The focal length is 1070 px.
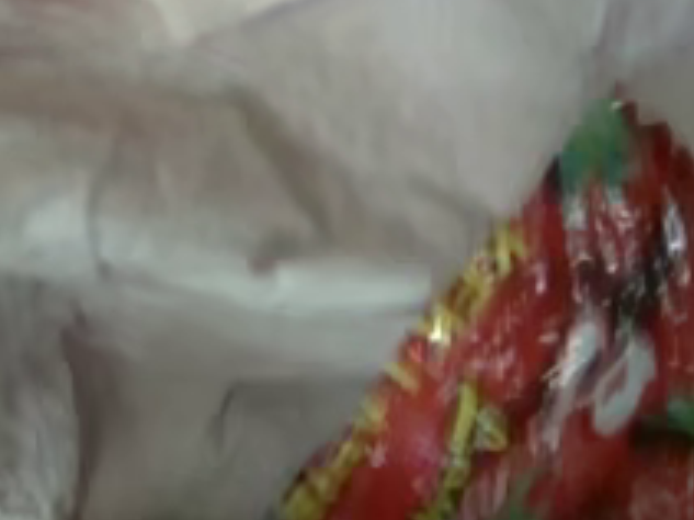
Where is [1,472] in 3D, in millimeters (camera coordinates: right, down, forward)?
(-27, 16, 81)

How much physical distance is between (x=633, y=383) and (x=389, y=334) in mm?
19

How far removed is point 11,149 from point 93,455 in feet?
0.093

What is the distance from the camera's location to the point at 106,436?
87 millimetres

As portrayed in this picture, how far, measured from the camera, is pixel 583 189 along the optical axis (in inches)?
3.23

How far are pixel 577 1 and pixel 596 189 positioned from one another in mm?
16

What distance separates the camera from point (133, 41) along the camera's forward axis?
8.4 cm

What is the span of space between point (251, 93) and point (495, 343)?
0.027 metres

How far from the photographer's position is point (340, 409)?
0.294ft

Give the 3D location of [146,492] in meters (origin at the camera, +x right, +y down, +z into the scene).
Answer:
(-0.017, 0.019, 0.089)

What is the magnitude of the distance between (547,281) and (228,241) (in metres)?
0.024

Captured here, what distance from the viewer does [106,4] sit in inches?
3.32

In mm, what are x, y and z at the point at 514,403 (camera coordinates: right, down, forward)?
(12, 11, 83)

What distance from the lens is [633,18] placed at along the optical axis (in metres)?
0.087

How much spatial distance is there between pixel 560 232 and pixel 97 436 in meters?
0.040

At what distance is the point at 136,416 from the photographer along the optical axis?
87mm

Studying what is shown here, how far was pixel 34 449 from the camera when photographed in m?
0.083

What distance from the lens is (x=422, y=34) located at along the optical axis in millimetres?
86
